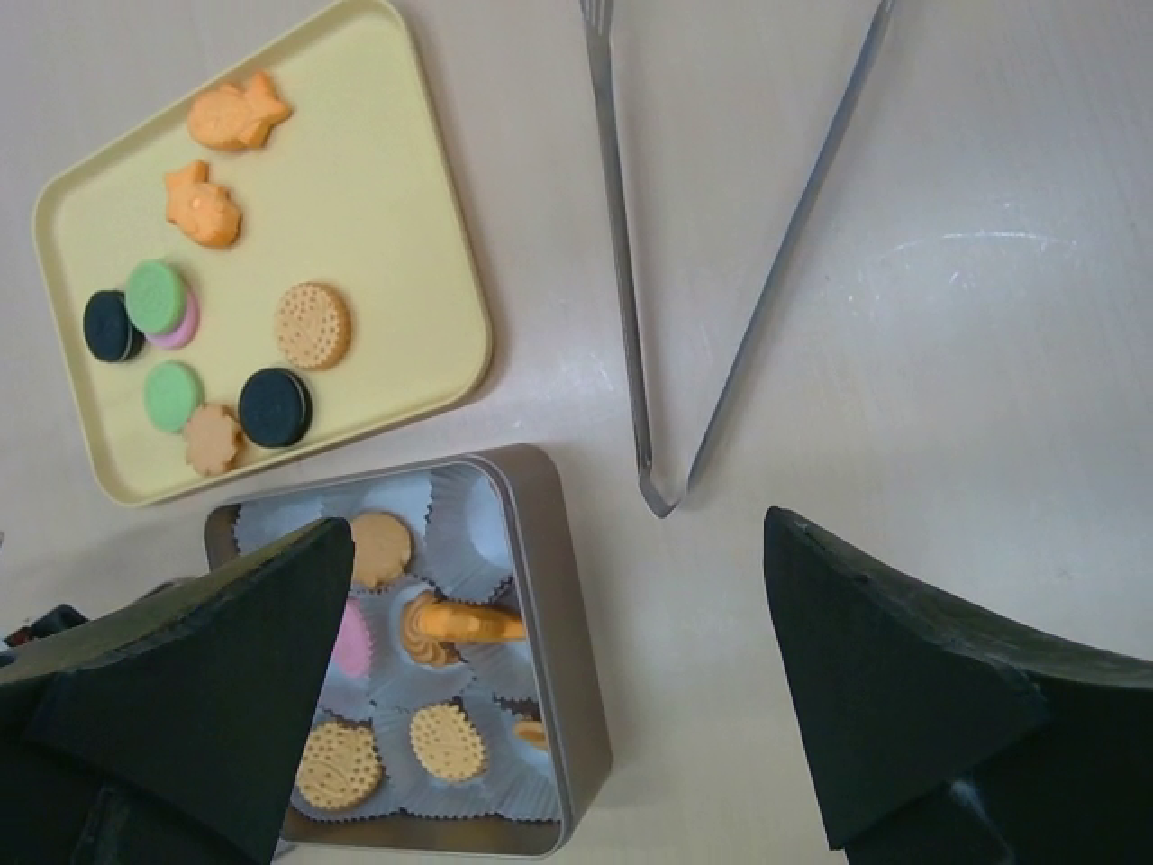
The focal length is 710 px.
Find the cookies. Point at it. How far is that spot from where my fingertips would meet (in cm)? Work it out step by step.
Where the fingertips would meet: pixel (554, 530), depth ~ 14.9 cm
Cookies: pixel (312, 323), depth ~ 39.0 cm
Forward = object depth - fingertip depth = 39.0 - 14.9 = 24.1 cm
Right of the fingertips ~ -14.2 cm
Down from the fingertips ~ -8.2 cm
Total distance = sqrt(forward**2 + right**2 + down**2) = sqrt(24.1**2 + (-14.2)**2 + (-8.2)**2) = 29.1 cm
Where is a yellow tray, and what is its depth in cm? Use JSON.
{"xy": [377, 215], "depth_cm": 38.3}
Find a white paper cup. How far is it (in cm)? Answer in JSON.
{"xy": [471, 516], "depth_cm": 35.4}
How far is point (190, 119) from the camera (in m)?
0.405
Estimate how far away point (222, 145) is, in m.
0.402
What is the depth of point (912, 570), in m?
0.303
